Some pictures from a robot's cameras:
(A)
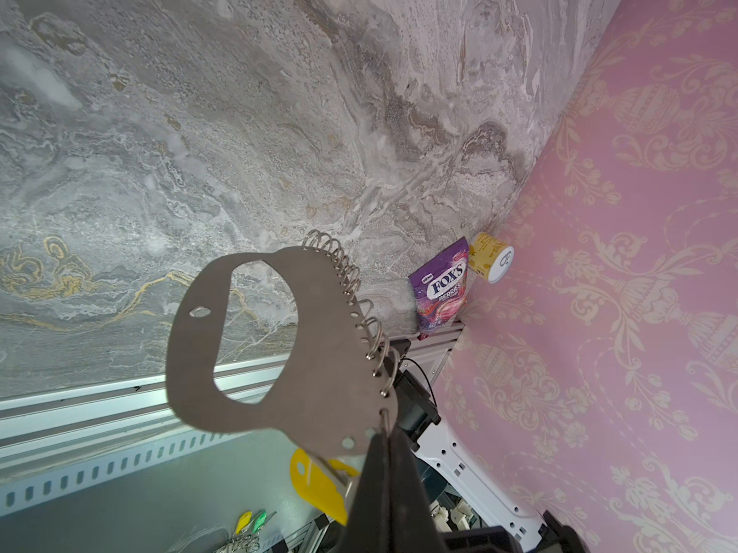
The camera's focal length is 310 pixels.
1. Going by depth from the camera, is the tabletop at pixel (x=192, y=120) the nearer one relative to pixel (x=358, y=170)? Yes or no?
Yes
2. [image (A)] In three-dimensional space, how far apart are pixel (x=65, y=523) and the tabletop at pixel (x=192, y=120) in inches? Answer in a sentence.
It comes to 16.1 inches.
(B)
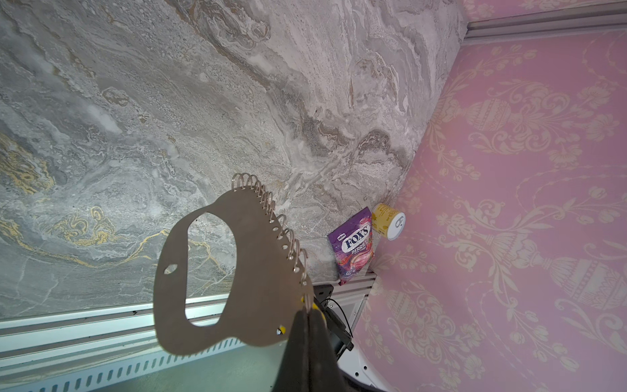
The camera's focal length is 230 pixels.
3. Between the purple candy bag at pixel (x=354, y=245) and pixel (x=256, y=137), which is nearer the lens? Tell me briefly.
Pixel (x=256, y=137).
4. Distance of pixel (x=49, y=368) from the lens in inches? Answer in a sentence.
It's about 11.1 inches away.
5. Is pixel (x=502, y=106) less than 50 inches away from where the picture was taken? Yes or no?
Yes
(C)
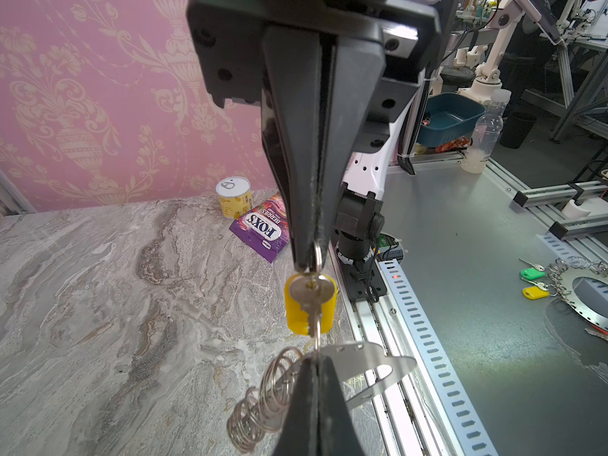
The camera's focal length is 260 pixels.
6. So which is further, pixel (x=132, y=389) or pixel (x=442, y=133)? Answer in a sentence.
Pixel (x=442, y=133) is the farther one.
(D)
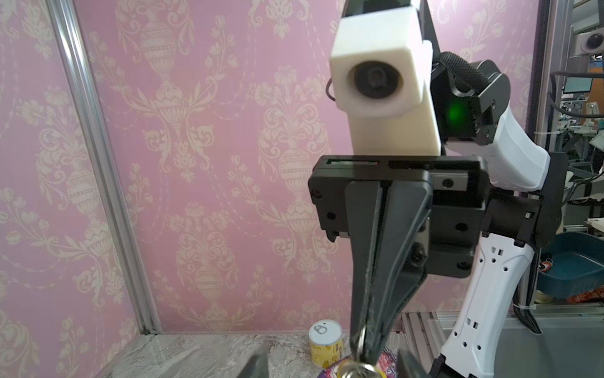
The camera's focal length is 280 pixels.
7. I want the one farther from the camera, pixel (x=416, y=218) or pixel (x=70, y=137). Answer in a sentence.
Pixel (x=70, y=137) is the more distant one.
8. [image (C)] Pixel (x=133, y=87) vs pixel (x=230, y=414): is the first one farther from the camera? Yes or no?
Yes
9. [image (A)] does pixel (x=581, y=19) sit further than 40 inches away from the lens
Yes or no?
No
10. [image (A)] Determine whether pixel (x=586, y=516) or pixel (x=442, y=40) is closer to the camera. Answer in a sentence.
I'd say pixel (x=442, y=40).
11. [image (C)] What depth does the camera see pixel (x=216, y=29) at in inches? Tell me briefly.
3.6 inches, roughly.
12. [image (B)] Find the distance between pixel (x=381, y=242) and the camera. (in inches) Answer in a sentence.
Pixel (x=381, y=242) sits about 30.2 inches away.
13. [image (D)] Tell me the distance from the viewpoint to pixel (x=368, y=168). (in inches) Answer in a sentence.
The depth is 6.3 inches.
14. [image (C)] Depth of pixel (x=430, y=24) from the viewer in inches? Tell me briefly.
Looks like 4.1 inches.
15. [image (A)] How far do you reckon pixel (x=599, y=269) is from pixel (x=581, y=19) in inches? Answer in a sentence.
That's roughly 15.7 inches.
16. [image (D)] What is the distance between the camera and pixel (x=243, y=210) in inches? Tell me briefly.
29.0 inches or so.
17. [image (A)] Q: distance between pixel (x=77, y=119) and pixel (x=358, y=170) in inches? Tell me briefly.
Approximately 8.9 inches.
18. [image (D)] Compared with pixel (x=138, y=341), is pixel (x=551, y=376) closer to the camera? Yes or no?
Yes
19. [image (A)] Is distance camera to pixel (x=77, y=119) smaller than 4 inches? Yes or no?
No
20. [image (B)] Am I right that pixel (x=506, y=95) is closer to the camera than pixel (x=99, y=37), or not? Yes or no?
No
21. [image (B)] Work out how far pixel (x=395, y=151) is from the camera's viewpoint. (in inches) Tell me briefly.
Close to 23.1 inches.
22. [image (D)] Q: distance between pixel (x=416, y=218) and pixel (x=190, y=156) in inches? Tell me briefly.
Roughly 27.0 inches.
